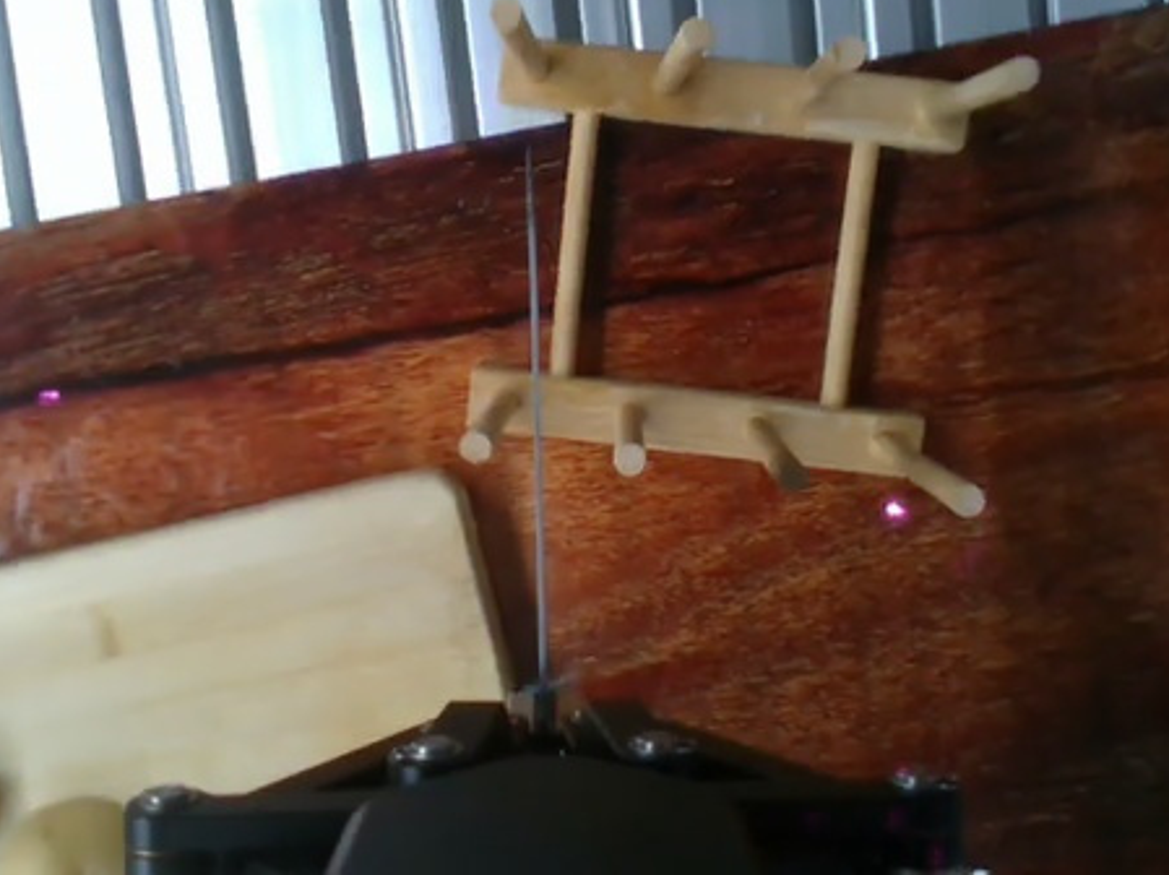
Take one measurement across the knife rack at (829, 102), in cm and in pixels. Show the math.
Real size ≈ 13.2 cm
Opposite edges: (716, 458), (762, 65)
Size in pixels = √((762 - 716)² + (458 - 65)²) = 396 px
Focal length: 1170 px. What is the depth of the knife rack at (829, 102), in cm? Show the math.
Distance from the camera = focal length × real size / size in pixels = 1170 × 13.2 / 396 = 39.0 cm
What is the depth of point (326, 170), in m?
0.41
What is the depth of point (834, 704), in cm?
42.6
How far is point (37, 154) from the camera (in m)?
0.42
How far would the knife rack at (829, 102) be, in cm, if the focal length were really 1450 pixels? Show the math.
Distance from the camera = focal length × real size / size in pixels = 1450 × 13.2 / 396 = 48.3 cm
